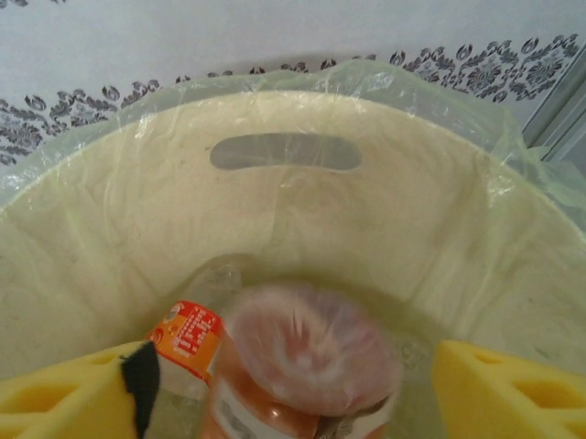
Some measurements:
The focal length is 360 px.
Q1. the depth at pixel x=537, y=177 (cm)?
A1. 15.2

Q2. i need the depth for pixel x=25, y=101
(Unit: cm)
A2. 28.0

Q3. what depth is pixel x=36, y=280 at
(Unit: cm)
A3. 16.8

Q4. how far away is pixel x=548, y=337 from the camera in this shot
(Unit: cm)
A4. 16.0

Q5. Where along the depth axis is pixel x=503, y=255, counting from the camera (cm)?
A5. 17.8

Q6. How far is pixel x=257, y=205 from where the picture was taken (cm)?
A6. 25.4

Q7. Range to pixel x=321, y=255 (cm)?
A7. 30.4

